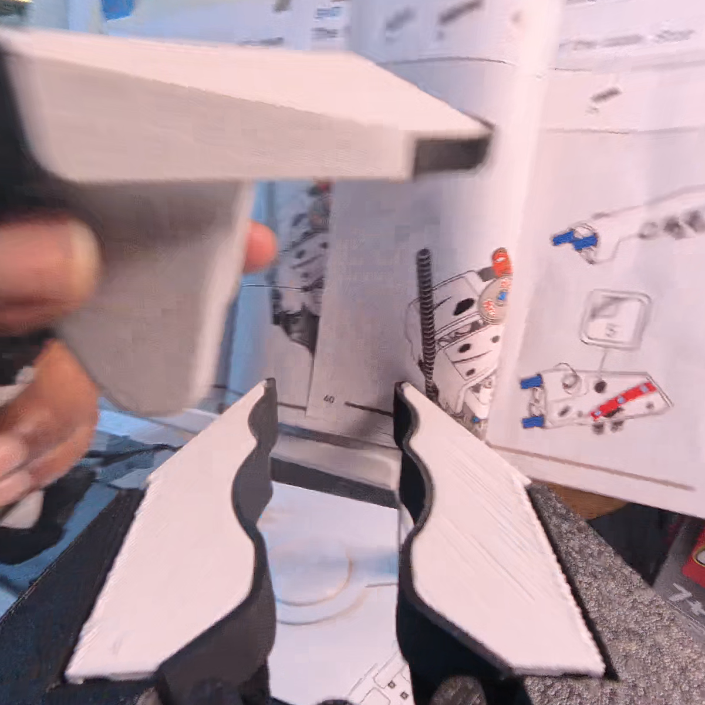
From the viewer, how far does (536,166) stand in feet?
0.523

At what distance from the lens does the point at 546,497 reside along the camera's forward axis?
0.088m

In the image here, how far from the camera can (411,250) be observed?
0.504 feet

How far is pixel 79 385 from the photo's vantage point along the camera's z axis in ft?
0.386

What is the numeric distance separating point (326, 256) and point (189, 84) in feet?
0.335

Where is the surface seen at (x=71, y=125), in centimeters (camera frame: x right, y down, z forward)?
(-3.4, -2.6, 6.2)

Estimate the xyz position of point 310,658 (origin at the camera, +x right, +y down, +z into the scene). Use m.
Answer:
(-0.024, 0.182, 0.250)

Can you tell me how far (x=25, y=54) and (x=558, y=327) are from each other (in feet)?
0.460

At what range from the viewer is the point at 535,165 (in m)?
0.159

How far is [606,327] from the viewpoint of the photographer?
14.9 cm

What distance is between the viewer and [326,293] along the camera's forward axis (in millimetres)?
167

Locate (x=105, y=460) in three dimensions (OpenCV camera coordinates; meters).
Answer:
(-0.245, 0.111, 0.451)

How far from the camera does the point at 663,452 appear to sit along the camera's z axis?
0.462ft

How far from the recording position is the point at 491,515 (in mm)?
83
